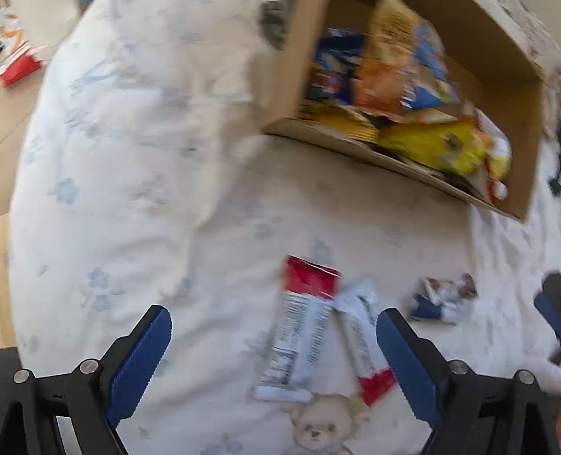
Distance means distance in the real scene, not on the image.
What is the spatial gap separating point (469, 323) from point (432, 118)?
8.95 inches

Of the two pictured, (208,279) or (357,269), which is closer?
(208,279)

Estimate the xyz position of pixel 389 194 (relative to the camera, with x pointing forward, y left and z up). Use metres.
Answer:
(0.247, -0.104, 0.032)

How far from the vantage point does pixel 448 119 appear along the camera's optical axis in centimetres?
16.5

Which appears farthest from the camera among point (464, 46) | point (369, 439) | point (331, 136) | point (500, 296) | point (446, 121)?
point (500, 296)

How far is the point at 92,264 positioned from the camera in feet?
0.53

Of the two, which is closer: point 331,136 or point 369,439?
point 331,136

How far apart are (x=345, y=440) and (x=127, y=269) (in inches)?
8.93

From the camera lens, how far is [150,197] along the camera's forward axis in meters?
0.18

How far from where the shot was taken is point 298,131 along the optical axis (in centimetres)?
17.0

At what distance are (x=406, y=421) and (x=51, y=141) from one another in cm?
42.5

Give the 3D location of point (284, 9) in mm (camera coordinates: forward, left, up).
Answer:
(220, -6, 231)

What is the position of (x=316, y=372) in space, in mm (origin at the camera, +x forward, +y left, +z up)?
(190, -29, -113)

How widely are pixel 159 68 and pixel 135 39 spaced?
0.201ft

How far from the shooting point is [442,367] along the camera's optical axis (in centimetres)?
6.5

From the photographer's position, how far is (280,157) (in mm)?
218

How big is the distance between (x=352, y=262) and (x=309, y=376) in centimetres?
9.9

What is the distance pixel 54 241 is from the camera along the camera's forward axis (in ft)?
0.51

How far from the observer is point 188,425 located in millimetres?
151

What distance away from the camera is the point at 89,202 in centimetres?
16.8

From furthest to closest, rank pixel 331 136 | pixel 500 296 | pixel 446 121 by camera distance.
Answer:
pixel 500 296
pixel 446 121
pixel 331 136

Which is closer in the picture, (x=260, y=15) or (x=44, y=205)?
(x=44, y=205)

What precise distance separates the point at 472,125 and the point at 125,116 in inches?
10.58
